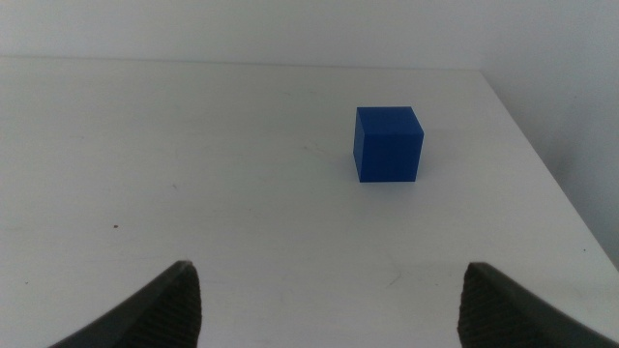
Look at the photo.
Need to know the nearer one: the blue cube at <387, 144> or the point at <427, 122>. Looks like the blue cube at <387, 144>.
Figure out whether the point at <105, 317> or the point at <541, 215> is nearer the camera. The nearer one is the point at <105, 317>.
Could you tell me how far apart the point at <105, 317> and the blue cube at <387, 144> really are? Just about 0.315 metres.
